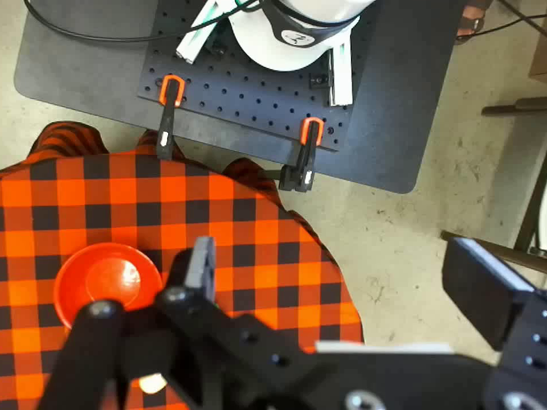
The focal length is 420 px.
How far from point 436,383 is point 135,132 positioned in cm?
138.6

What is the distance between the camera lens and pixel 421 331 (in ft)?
5.554

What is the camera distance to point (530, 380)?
83 mm

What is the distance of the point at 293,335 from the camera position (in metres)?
0.770

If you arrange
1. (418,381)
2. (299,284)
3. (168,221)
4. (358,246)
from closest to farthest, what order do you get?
(418,381) → (168,221) → (299,284) → (358,246)

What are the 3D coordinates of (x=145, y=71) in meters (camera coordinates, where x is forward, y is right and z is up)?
(0.558, -0.174, 0.181)

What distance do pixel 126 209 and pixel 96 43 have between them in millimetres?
265

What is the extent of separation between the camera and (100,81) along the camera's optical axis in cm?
55.5

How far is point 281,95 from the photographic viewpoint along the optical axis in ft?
1.962

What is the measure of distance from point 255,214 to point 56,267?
346 millimetres

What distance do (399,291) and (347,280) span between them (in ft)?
0.712

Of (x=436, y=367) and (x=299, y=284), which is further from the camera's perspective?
(x=299, y=284)

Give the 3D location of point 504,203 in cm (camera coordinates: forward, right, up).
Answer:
(169.0, 89.8, 0.6)

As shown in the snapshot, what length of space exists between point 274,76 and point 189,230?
0.965 feet

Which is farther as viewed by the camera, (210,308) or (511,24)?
(511,24)

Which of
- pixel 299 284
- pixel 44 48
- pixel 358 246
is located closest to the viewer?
pixel 44 48

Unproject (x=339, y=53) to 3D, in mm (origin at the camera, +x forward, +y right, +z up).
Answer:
(574, 88, 206)

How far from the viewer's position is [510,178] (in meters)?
1.683

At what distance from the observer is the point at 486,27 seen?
1586 millimetres

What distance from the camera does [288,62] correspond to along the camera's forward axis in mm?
547

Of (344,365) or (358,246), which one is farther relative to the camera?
(358,246)

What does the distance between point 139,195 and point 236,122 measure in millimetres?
224

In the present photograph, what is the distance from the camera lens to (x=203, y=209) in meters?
0.713
